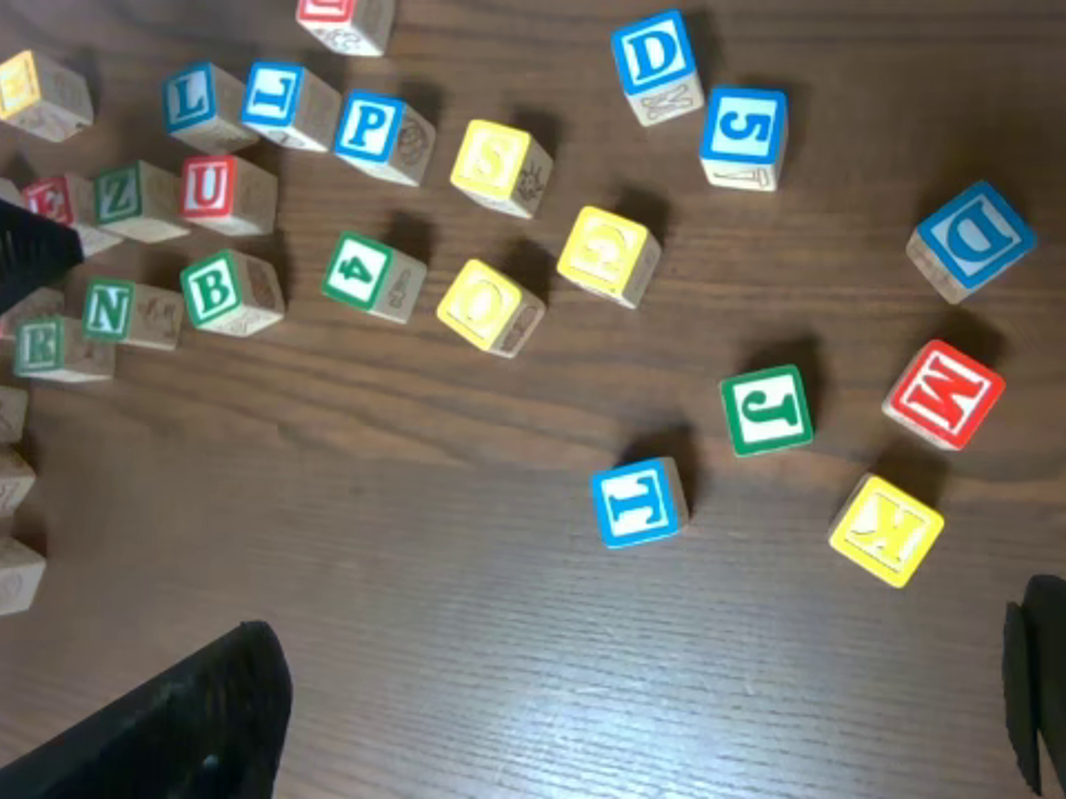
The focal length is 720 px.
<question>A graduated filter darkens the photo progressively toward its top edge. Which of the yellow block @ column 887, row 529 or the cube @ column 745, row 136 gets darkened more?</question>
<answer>the cube</answer>
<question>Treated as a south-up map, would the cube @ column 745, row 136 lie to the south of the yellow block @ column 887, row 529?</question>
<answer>yes</answer>
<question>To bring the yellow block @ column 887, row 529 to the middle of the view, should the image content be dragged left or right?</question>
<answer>left</answer>
